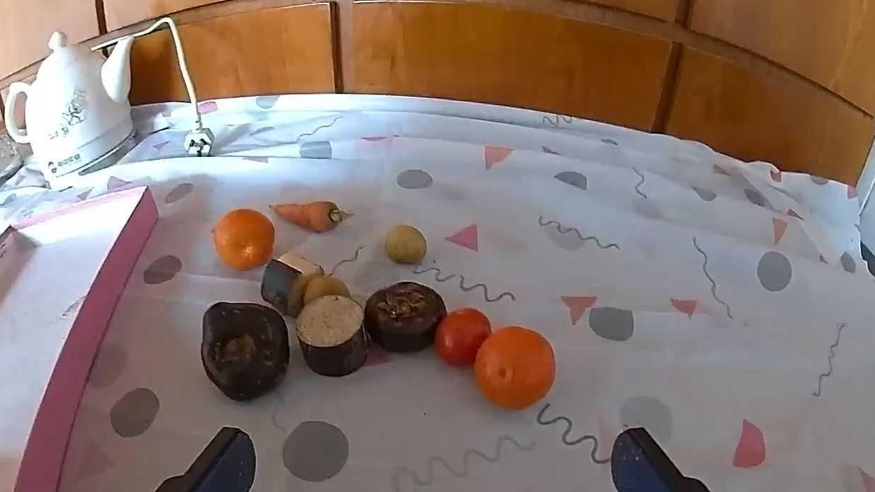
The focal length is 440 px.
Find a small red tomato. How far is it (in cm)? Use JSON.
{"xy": [463, 336], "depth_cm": 21.7}
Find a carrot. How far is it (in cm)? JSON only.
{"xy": [308, 214], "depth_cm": 30.4}
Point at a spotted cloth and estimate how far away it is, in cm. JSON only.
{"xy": [656, 246], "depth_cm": 30.8}
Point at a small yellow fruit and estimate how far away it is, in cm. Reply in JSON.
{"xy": [406, 244], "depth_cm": 28.0}
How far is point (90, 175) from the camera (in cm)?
36.9
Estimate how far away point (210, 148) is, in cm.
40.9
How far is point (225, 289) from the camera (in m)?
0.258
